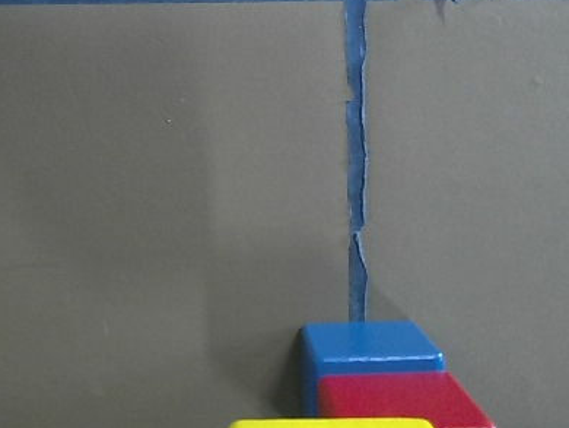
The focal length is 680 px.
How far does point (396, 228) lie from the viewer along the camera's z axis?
0.298 m

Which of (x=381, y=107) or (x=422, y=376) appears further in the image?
(x=381, y=107)

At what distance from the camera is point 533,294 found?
0.305m

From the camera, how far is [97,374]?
0.296 m

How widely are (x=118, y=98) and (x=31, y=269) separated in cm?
8.1

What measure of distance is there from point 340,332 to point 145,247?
9.0 centimetres

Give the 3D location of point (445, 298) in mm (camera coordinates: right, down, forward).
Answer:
(71, 37, 303)

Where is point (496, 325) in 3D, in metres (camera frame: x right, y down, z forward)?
(0.095, 0.049, 0.306)

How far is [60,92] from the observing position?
282 millimetres

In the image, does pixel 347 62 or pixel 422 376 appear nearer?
pixel 422 376

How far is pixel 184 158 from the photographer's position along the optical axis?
0.946ft

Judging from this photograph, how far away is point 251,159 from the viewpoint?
290 millimetres

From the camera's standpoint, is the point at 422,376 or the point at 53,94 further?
the point at 53,94

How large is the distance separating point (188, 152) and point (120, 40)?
2.15 inches

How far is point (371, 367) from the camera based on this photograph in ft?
0.822

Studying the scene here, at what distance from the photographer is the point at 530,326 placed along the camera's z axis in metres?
0.307

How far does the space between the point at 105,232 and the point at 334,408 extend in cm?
12.5

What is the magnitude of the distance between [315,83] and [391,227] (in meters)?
0.071

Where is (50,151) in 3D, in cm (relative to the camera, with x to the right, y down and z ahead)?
(-9.8, -2.6, 28.4)

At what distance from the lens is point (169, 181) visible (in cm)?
28.9

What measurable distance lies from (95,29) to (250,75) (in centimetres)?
6.7
